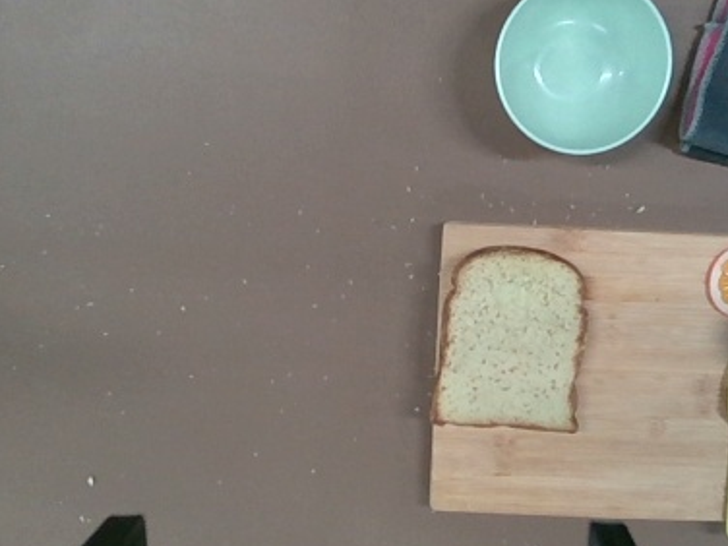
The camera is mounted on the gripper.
Distance of the smaller slice seen at [515, 306] from the gripper fingertips? [centimeters] -> The fingertips are 42.2 cm from the smaller slice seen at [515, 306].
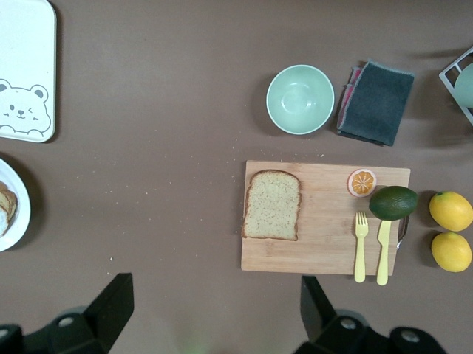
Distance of the smaller slice seen at [273, 193] from the gripper fingertips? [centimeters] -> The fingertips are 42.1 cm from the smaller slice seen at [273, 193].
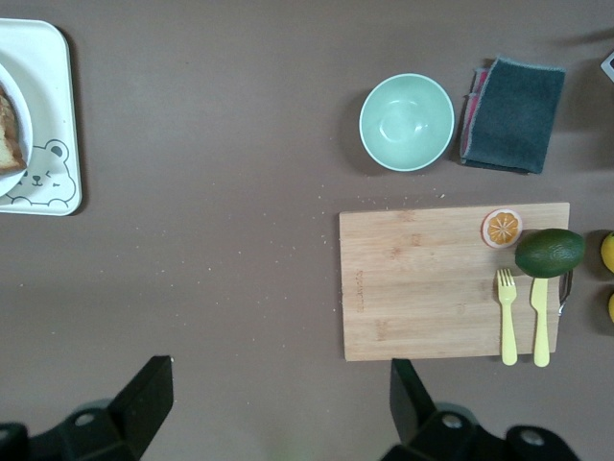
Distance of the wooden cutting board seen at [418, 283] from the gripper fingertips? [centimeters] -> The fingertips are 42.7 cm from the wooden cutting board seen at [418, 283].
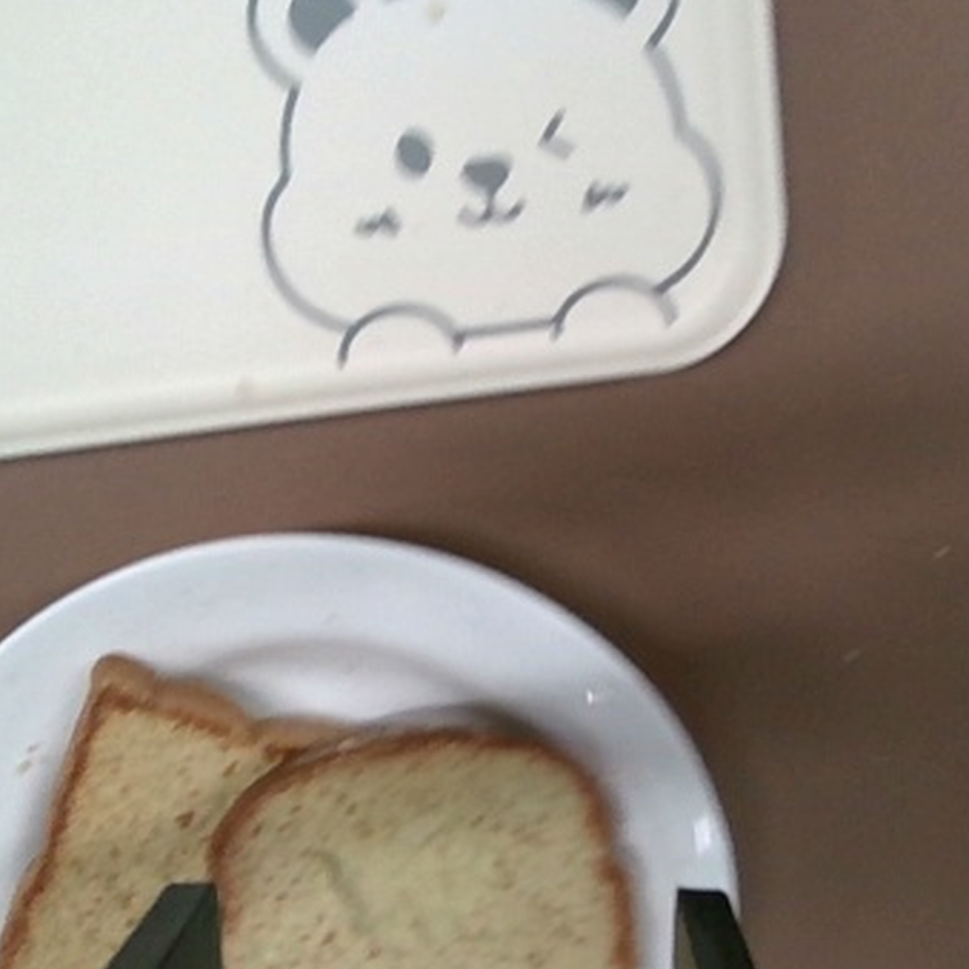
Distance of the plate seen at [353, 627] from the gripper fingertips? [centimeters] -> The fingertips are 13.1 cm from the plate seen at [353, 627].
